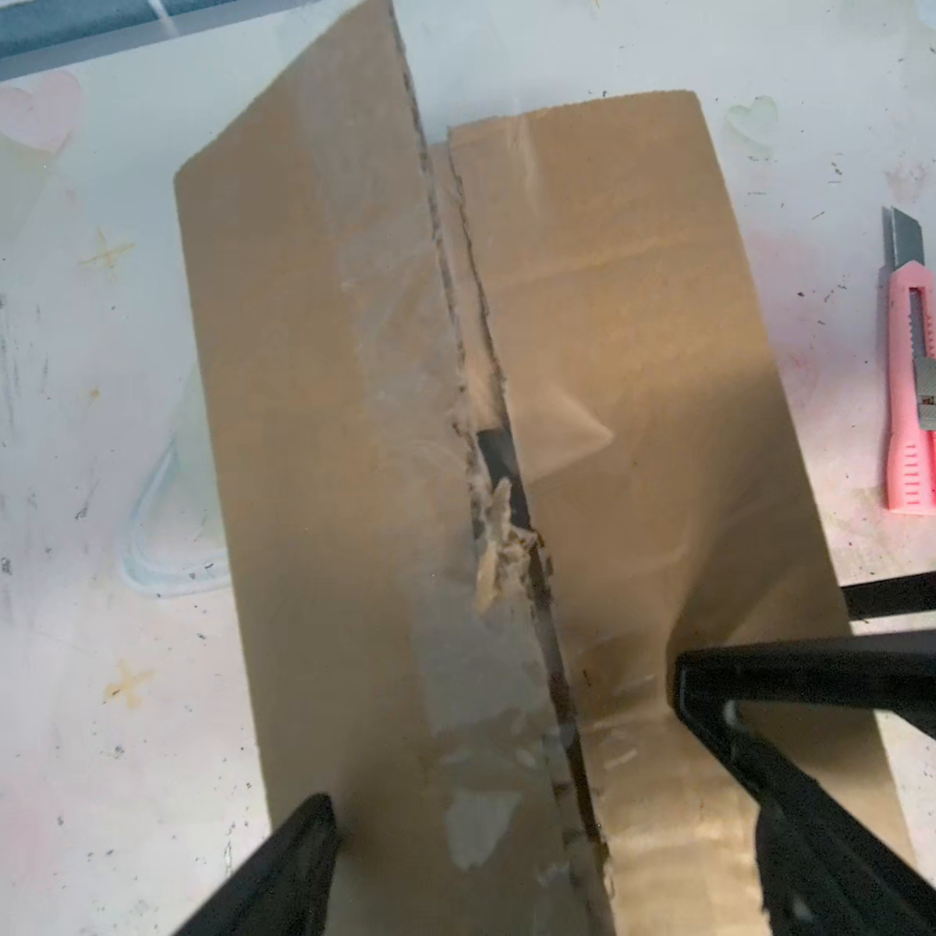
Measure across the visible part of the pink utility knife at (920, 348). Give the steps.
Actual size ~ 16.9 cm
Edge pixels: (920, 226), (920, 513)
Apparent size = 513 - 226 = 287 px
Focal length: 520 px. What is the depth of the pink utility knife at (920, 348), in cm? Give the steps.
Depth = focal length * actual size / apparent size = 520 * 16.9 / 287 = 30.6 cm
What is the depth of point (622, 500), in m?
0.13
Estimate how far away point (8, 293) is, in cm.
29.0
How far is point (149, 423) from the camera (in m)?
0.28
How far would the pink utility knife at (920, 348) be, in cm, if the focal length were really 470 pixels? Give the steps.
Depth = focal length * actual size / apparent size = 470 * 16.9 / 287 = 27.7 cm
